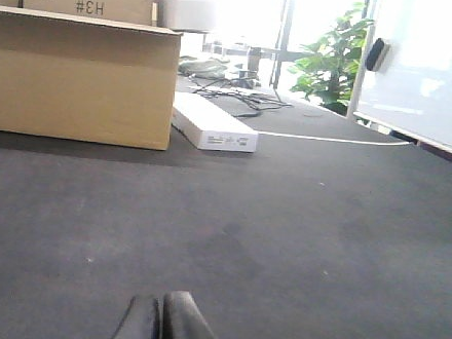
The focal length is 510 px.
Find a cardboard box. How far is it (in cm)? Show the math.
Pixel: (34, 72)
Edge pixels: (42, 134), (56, 13)
Apparent size = sqrt((56 - 42)**2 + (134 - 13)**2) = 122 px
Physical size ~ 25.0 cm
Distance from the camera = focal length * physical size / apparent size = 510 * 25.0 / 122 = 104.5 cm
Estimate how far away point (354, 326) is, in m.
0.49
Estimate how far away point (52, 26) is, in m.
0.96
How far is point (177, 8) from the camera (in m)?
0.92
